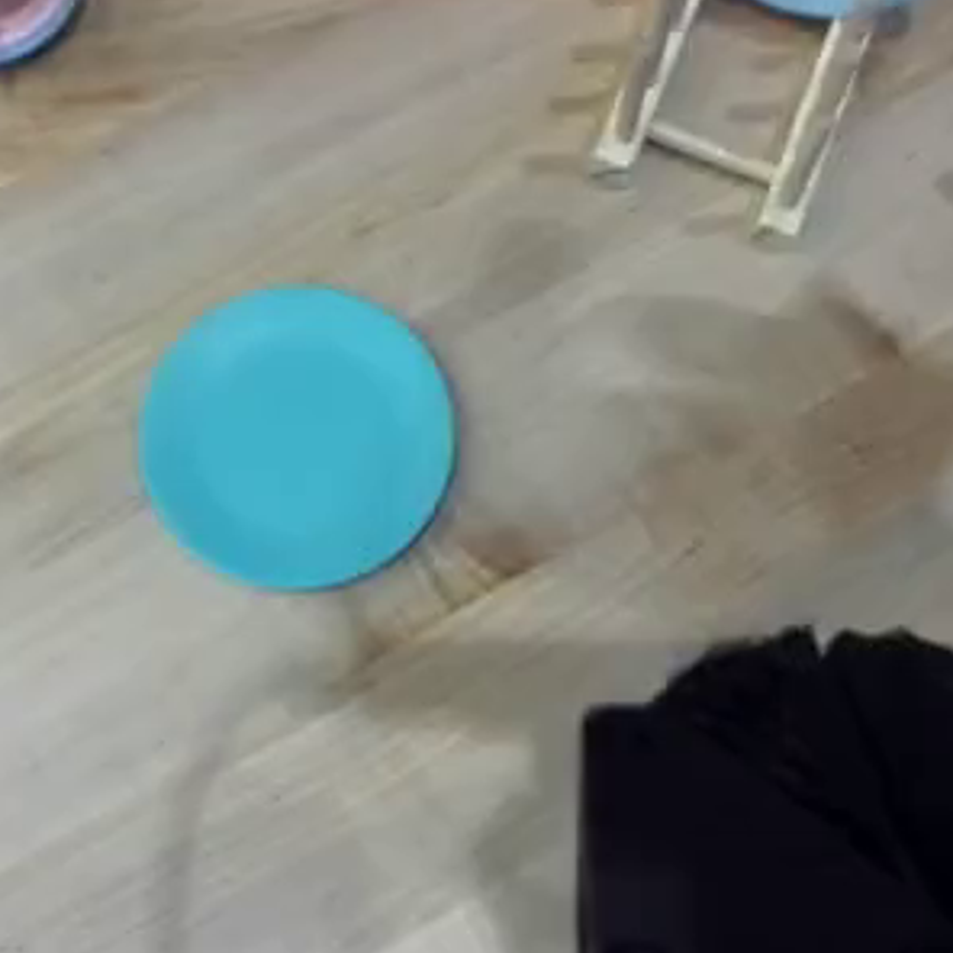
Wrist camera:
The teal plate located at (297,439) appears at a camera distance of 43.5 cm.
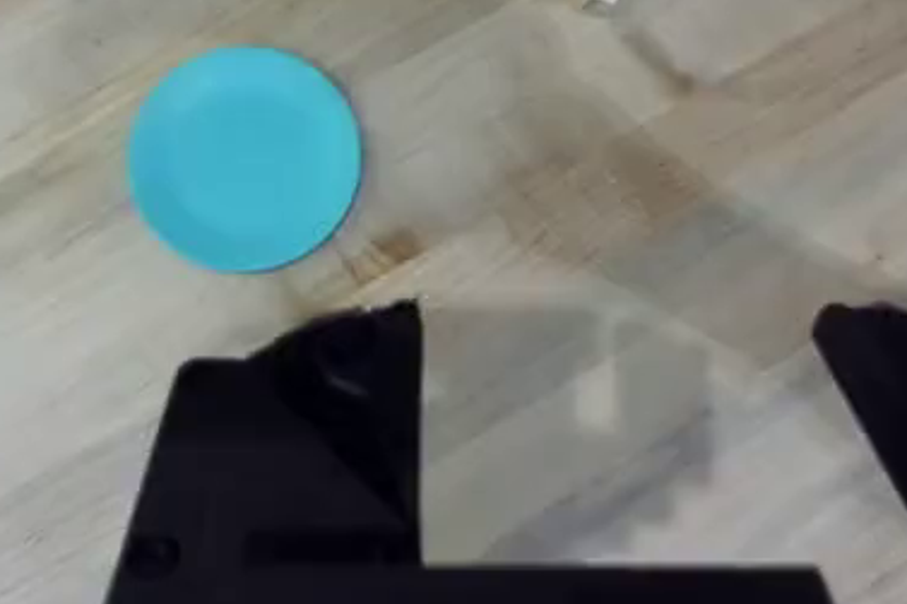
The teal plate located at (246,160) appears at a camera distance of 43.7 cm.
